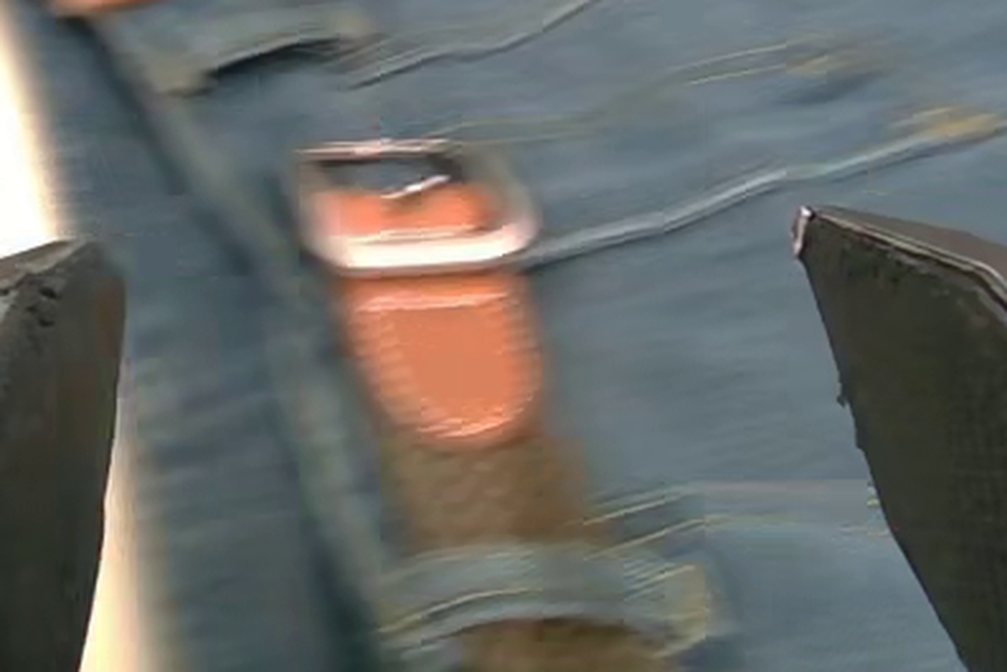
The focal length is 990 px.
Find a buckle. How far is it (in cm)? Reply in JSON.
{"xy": [371, 254], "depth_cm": 18.1}
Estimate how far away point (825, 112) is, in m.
0.231
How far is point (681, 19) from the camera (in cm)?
24.4
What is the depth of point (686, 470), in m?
0.168
